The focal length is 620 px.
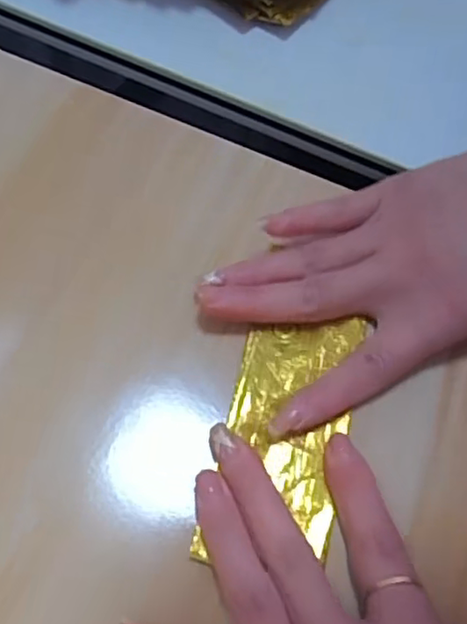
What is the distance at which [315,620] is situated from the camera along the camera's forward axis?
0.622 feet

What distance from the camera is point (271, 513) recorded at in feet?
0.688

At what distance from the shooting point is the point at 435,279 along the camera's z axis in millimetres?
238

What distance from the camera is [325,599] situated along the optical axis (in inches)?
7.65

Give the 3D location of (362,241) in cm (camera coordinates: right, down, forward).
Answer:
(5.3, -3.0, 25.3)

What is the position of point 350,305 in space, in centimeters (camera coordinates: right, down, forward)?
(4.8, -0.3, 24.9)

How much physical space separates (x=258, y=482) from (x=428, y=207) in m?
0.128

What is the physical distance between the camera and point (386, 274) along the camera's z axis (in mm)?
245

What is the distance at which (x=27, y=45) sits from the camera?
1.096 ft

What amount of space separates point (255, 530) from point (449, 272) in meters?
0.120

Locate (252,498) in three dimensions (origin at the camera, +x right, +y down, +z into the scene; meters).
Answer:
(0.006, 0.063, 0.212)

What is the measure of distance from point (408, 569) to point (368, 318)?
9.8 cm

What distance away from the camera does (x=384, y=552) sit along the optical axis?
0.202 m

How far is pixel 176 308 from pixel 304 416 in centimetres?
9.0

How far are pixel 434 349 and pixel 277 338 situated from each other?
2.38 inches

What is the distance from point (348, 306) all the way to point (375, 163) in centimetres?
8.6

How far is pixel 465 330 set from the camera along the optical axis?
238 mm

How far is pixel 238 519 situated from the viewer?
208 millimetres
